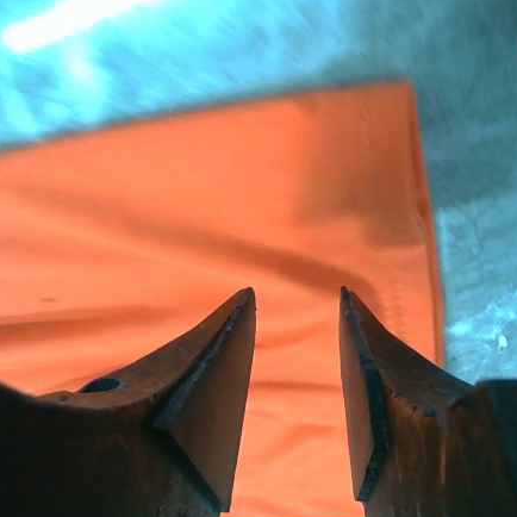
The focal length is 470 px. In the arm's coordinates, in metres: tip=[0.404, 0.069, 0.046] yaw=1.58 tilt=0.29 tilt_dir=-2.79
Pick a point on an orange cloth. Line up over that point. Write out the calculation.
Orange cloth: at (79, 250)
Going straight down, the gripper lands at: (306, 245)
Offset right in the picture ≈ -0.091 m
Offset up in the picture ≈ -0.007 m
Picture right, in the arm's axes = (cos(yaw), sin(yaw)) = (cos(1.58), sin(1.58)) = (-0.009, 1.000)
Picture up, in the arm's axes = (-sin(yaw), cos(yaw)) = (-1.000, -0.009)
Move = offset right * picture right + offset up * picture up = -0.091 * (-0.009, 1.000) + (-0.007) * (-1.000, -0.009) = (0.008, -0.091) m
New position = tip + move = (0.404, 0.069) + (0.008, -0.091) = (0.412, -0.022) m
Distance to move = sqrt(0.008^2 + (-0.091)^2) = 0.091 m
Lined up before moving (within 0.02 m)? 0.091 >= 0.02, so no
